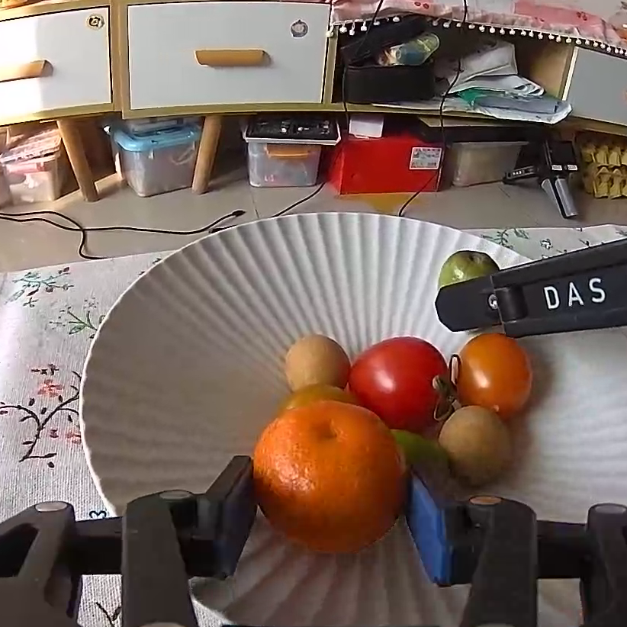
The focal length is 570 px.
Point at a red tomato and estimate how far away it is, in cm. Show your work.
Pixel: (391, 379)
Edge pixels: (351, 366), (438, 394)
Apparent size = √((438 - 351)² + (394 - 366)²) = 91 px
Physical size ≈ 3.3 cm
Depth = focal length · physical size / apparent size = 570 · 3.3 / 91 = 20.7 cm
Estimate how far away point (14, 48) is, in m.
0.780
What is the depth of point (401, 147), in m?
1.099
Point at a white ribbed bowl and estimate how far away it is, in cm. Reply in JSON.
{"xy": [184, 372], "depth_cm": 20.0}
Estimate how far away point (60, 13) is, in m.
0.767
